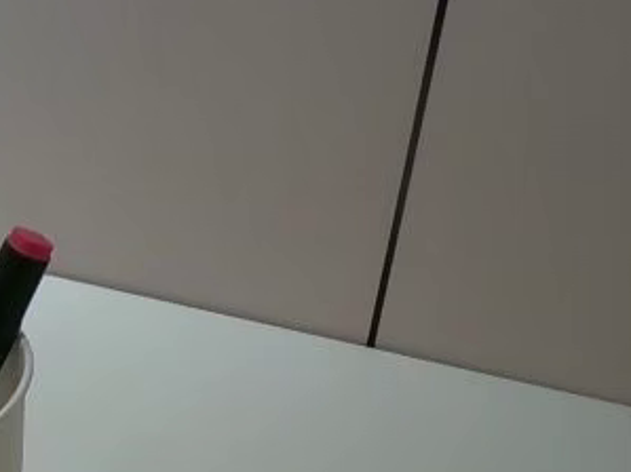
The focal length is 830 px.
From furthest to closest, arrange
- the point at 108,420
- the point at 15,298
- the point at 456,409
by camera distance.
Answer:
the point at 456,409 → the point at 108,420 → the point at 15,298

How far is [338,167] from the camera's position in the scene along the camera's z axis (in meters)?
0.443

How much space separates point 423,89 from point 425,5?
4.0cm

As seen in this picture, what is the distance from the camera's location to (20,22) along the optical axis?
1.436 feet

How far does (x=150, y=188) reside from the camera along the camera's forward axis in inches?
18.55

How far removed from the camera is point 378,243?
0.461 m

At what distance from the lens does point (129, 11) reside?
1.392ft

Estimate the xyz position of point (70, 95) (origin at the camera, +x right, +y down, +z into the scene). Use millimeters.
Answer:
(-132, -75, 453)

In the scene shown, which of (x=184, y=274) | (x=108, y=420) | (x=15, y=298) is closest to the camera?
(x=15, y=298)

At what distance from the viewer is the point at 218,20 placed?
1.372ft

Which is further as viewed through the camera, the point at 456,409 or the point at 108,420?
the point at 456,409

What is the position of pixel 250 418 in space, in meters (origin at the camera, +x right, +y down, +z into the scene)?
(-0.034, 0.096, 0.429)

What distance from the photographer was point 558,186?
422 millimetres

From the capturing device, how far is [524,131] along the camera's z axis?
41.3 cm

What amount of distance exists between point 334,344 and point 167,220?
122 millimetres

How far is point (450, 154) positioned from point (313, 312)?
127 mm

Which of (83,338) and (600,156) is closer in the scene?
(600,156)

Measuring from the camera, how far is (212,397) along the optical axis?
0.440 m

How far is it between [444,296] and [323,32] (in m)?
0.158

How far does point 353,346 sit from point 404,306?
0.137ft

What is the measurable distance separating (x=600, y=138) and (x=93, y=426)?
28.3cm

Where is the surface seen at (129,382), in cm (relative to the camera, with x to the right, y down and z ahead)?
(-10.1, 7.9, 44.1)

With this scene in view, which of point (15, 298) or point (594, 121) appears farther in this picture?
point (594, 121)
